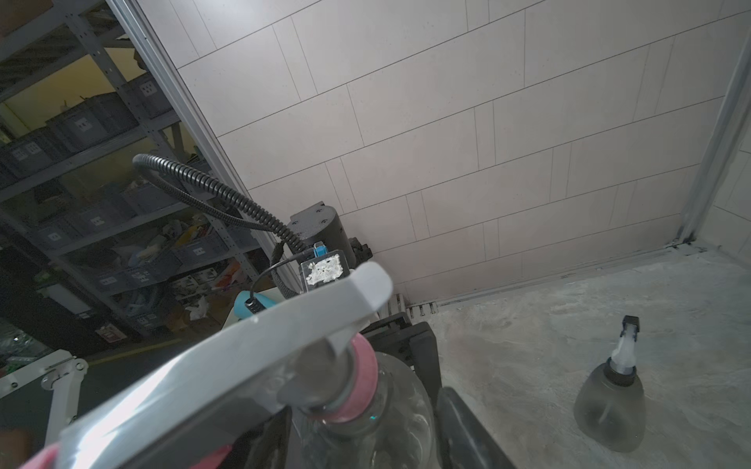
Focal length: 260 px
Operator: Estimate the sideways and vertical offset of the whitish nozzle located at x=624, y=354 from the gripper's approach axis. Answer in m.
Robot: right by 0.35 metres, then down by 0.19 metres
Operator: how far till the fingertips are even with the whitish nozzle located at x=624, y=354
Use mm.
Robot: approximately 199 millimetres
